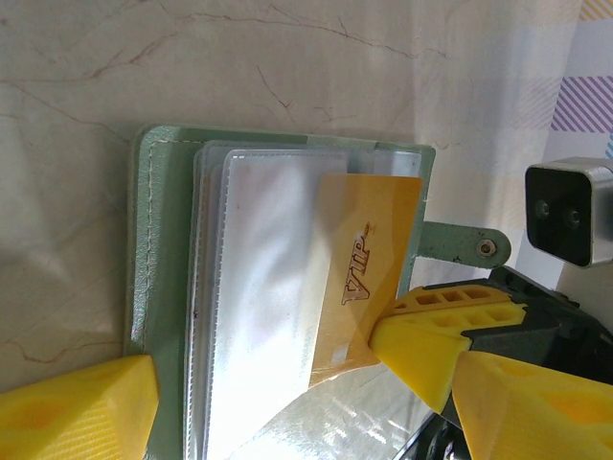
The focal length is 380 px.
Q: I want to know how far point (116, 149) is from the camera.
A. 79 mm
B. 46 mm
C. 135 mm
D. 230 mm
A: A.
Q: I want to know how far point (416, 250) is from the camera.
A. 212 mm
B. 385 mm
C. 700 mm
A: A.
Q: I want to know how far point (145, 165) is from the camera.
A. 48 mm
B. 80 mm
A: B.
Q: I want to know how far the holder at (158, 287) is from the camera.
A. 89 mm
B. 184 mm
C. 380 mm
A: A.
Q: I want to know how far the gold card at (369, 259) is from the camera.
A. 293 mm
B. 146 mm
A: B.
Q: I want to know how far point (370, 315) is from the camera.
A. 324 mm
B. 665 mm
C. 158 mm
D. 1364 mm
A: C.
